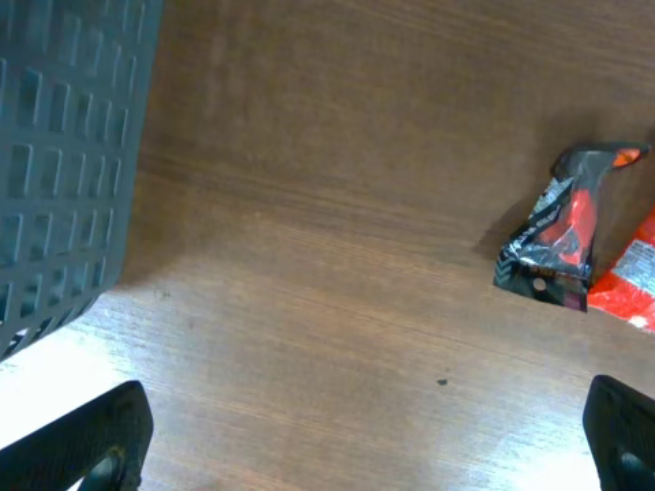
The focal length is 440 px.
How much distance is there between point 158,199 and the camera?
0.38m

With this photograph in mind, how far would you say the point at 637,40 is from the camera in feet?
1.04

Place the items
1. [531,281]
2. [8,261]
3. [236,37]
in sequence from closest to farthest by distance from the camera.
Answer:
1. [8,261]
2. [531,281]
3. [236,37]

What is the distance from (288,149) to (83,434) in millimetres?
306

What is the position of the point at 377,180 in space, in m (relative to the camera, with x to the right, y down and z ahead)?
(0.041, -0.052, 0.355)

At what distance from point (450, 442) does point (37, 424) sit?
1.195 ft

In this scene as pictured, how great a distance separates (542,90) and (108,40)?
30.9 cm

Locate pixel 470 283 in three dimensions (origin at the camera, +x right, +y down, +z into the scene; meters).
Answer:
(0.116, 0.031, 0.351)

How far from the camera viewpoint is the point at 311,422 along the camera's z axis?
1.248 feet

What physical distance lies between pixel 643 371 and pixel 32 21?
0.47m

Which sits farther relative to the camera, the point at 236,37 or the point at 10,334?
the point at 236,37

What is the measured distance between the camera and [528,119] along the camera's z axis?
0.33 m

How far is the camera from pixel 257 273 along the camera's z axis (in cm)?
37.6

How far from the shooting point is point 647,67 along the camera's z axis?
1.044ft

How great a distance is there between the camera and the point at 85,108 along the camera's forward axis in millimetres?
284

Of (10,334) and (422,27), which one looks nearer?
(10,334)

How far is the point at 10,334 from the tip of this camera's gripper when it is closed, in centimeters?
24.4

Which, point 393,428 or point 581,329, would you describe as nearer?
point 581,329

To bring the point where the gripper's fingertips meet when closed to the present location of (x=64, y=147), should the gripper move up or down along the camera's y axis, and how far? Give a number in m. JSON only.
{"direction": "up", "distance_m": 0.091}

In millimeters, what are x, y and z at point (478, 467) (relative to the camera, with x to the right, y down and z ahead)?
(128, 188, 363)

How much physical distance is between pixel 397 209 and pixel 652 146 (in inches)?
8.14

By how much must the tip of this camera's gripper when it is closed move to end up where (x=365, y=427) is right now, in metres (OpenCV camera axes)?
(0.024, 0.121, 0.279)

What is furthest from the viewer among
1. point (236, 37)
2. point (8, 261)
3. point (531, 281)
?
point (236, 37)

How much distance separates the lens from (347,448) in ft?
1.24

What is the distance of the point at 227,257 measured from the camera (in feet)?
1.24

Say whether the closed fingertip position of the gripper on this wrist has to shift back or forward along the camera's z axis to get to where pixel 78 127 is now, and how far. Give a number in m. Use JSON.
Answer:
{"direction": "forward", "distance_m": 0.185}

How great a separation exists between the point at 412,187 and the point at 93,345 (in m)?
0.30
